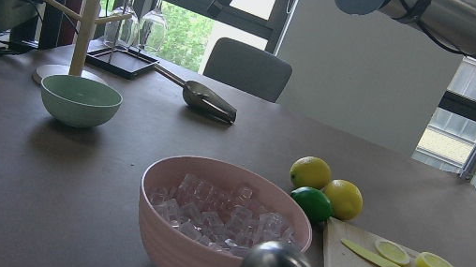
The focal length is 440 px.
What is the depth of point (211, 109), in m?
1.017
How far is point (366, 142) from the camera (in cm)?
131.8
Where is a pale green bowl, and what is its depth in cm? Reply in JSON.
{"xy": [70, 102], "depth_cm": 68.3}
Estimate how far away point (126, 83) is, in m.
1.036
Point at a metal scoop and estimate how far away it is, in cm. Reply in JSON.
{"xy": [200, 97], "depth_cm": 102.0}
